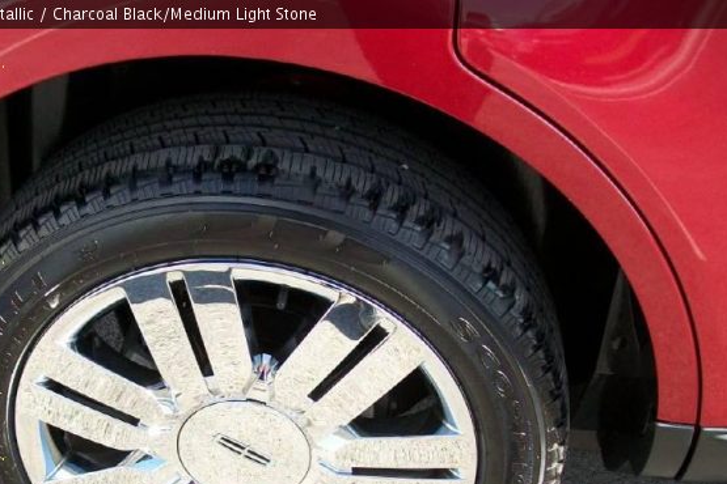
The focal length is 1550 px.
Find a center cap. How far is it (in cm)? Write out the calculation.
Pixel: (244, 450)
Edge pixels: (178, 438), (308, 462)
Span in the image = sqrt((308 - 178)**2 + (462 - 438)**2) = 132 px
Physical span ~ 15.3 cm
Depth = focal length * physical span / span in the image = 1550 * 15.3 / 132 = 179.7 cm
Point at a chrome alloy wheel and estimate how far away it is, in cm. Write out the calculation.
Pixel: (246, 437)
Edge pixels: (15, 394), (470, 480)
Span in the image = sqrt((470 - 15)**2 + (480 - 394)**2) = 463 px
Physical span ~ 54.1 cm
Depth = focal length * physical span / span in the image = 1550 * 54.1 / 463 = 181.1 cm
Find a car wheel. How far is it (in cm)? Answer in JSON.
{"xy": [260, 373], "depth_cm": 174.4}
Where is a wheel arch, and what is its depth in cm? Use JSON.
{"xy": [409, 100], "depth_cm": 172.8}
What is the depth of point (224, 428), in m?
1.790
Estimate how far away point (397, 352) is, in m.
1.691
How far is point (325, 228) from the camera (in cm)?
162.2
